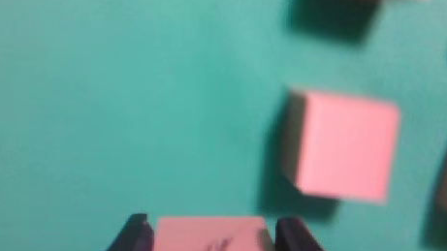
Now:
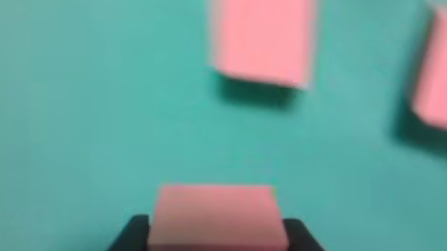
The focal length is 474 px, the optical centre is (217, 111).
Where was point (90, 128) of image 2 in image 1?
[76, 246]
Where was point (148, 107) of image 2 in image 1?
[157, 215]
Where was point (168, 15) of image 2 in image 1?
[193, 111]
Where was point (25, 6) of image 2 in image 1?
[5, 97]
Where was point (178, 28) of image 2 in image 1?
[204, 125]
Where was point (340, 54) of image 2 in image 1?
hidden
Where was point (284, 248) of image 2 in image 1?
on the gripper
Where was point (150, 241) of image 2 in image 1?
on the gripper
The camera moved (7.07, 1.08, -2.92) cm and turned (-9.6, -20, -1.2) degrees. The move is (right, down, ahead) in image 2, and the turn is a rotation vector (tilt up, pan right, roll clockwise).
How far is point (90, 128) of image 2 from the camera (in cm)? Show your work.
Match in image 1: (76, 246)
Lens distortion: small
Corrected for the turn = (76, 246) rotated by (9.6, 20, 1.2) degrees = (246, 158)
Disparity in x = 246 - 90 = 156 px
Pixels from centre = 246 - 217 = 29 px
Depth = (focal length · move right - pixels from centre · move ahead) / disparity = (474 · 7.07 - 29 · (-2.92)) / 156 = (3351.18 - (-84.68)) / 156 = 3435.86 / 156 = 22.0 cm
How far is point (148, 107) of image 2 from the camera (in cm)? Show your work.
Match in image 1: (157, 215)
Lens distortion: small
Corrected for the turn = (157, 215) rotated by (9.6, 20, 1.2) degrees = (323, 135)
Disparity in x = 323 - 148 = 175 px
Pixels from centre = 323 - 217 = 106 px
Depth = (focal length · move right - pixels from centre · move ahead) / disparity = (474 · 7.07 - 106 · (-2.92)) / 175 = (3351.18 - (-309.52)) / 175 = 3660.7 / 175 = 20.9 cm
